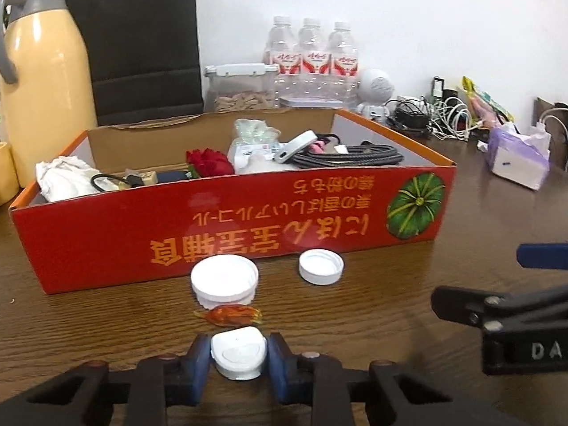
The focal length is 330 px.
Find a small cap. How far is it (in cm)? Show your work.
Location: (321, 266)
Opposite edges: (298, 267), (344, 267)
Apparent size = 344 − 298 = 46 px
Physical size ≈ 3.2 cm
Distance from the camera = focal length × physical size / apparent size = 330 × 3.2 / 46 = 23.0 cm
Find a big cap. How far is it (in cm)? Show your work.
Location: (224, 281)
Opposite edges: (191, 285), (258, 276)
Apparent size = √((258 − 191)² + (285 − 276)²) = 68 px
Physical size ≈ 4.1 cm
Distance from the camera = focal length × physical size / apparent size = 330 × 4.1 / 68 = 19.9 cm
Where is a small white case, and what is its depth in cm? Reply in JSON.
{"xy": [238, 354], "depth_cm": 14.3}
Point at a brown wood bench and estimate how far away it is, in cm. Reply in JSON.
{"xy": [20, 342], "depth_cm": 17.6}
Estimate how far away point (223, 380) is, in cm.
15.8
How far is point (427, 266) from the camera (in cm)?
23.0
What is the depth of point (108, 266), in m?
0.209
